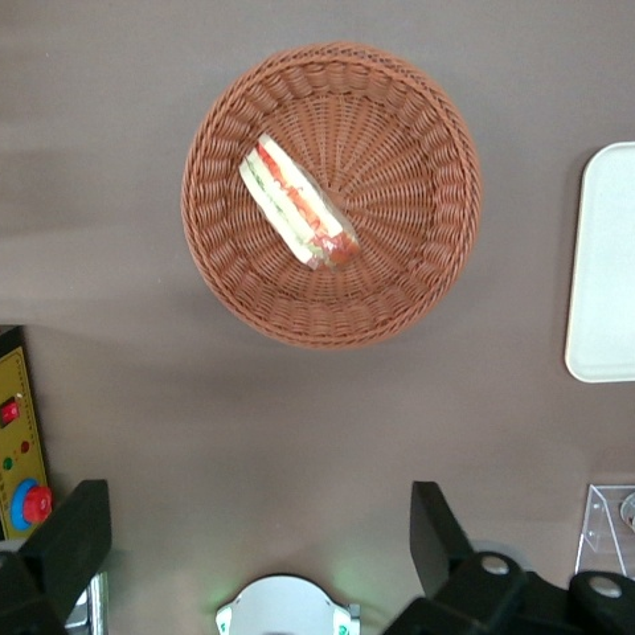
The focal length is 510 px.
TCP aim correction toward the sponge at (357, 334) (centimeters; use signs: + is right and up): Not visible
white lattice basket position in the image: Not in view
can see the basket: True
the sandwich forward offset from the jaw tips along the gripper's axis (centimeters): 32
